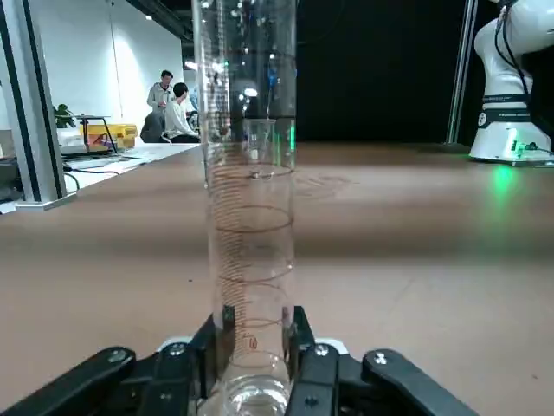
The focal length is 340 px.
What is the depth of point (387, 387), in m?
0.091
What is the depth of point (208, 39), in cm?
9.7
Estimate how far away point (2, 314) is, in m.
0.228
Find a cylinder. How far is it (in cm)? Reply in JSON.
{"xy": [245, 38], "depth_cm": 9.6}
